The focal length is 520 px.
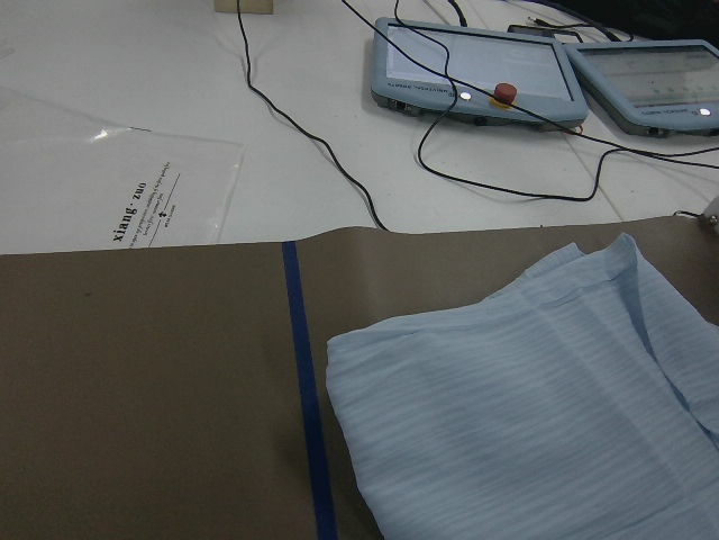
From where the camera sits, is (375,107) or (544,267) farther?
(375,107)

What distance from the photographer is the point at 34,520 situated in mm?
254

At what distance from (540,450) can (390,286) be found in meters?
0.146

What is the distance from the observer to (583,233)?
442 mm

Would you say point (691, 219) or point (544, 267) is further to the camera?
point (691, 219)

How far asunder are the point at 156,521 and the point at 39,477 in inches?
2.60

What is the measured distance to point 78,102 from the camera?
0.641m

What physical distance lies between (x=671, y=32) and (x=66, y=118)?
1048mm

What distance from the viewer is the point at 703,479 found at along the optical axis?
31.1cm

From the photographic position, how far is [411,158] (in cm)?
64.9

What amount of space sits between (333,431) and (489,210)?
376 mm

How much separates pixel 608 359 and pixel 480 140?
0.405m

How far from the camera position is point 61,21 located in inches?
29.92

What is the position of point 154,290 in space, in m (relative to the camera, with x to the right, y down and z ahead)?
(-0.138, 0.012, 0.350)

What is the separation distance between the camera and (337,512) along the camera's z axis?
27.9 centimetres

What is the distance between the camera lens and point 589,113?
0.764m

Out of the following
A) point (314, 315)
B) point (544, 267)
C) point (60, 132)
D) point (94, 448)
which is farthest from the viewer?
point (60, 132)

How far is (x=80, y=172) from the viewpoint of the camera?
21.68 inches

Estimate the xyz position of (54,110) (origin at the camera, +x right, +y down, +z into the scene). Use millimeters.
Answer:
(-355, -189, 605)

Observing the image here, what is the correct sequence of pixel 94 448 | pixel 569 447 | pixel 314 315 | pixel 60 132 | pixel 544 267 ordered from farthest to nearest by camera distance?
1. pixel 60 132
2. pixel 544 267
3. pixel 314 315
4. pixel 569 447
5. pixel 94 448

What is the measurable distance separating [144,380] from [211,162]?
347 mm

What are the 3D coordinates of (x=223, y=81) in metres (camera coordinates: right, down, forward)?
(-0.186, -0.260, 0.708)

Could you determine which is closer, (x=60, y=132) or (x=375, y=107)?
(x=60, y=132)
